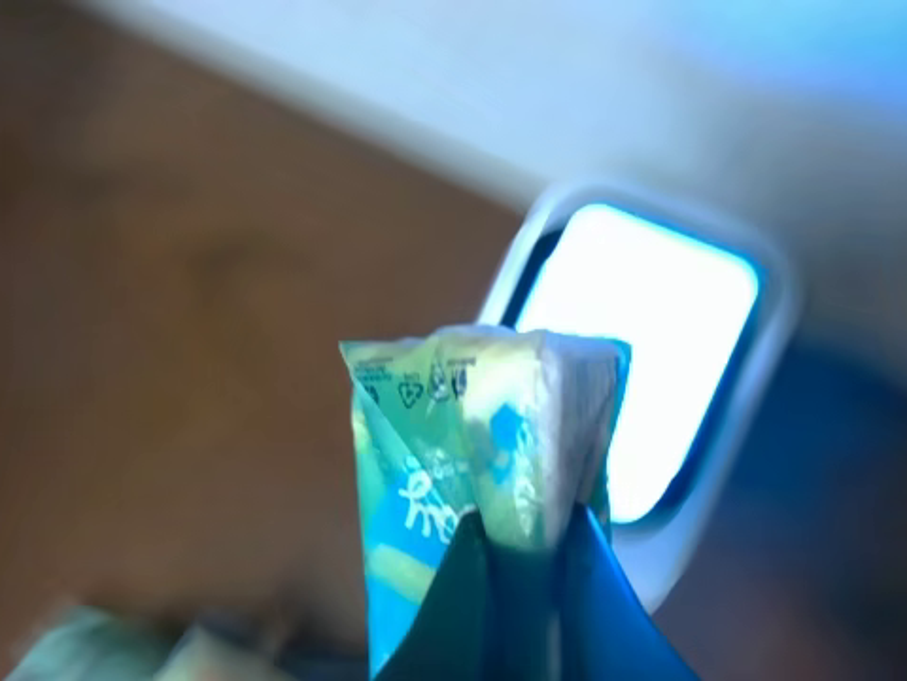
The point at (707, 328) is 8 centimetres above the work surface.
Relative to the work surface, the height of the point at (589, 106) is 6 centimetres.
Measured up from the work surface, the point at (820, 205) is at 6 centimetres.
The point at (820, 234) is 5 centimetres above the work surface.
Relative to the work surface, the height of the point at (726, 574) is 0 centimetres.
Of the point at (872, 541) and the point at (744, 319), the point at (872, 541) is lower.
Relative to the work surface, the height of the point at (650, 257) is 8 centimetres.
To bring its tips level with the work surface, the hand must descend 15 centimetres.
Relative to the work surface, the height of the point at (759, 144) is 8 centimetres.
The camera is 25 centimetres above the work surface.
